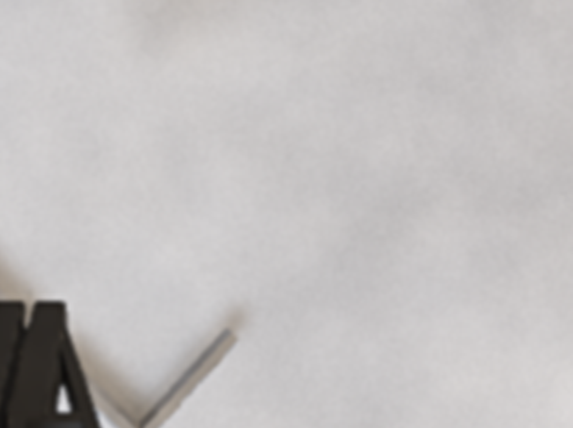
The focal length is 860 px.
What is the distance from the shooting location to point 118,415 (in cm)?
17.2

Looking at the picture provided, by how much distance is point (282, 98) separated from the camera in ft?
0.590

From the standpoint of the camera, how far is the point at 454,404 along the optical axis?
7.77 inches

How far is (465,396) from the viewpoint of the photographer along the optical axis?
198 millimetres

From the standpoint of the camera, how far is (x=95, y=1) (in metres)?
0.166
